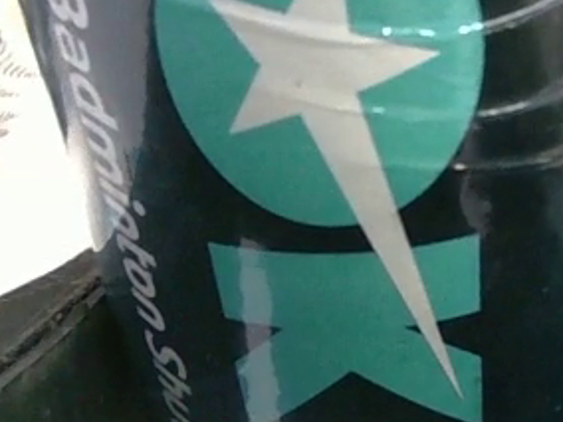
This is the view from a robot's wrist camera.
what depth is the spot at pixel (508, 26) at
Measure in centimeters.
6.6 centimeters
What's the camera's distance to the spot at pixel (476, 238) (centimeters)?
7.7 centimeters
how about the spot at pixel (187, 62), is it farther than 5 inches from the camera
No
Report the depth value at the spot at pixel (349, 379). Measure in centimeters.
8.6 centimeters
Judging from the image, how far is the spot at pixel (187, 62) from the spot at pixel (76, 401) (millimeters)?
42 millimeters
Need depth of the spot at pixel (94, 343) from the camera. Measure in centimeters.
9.9 centimeters
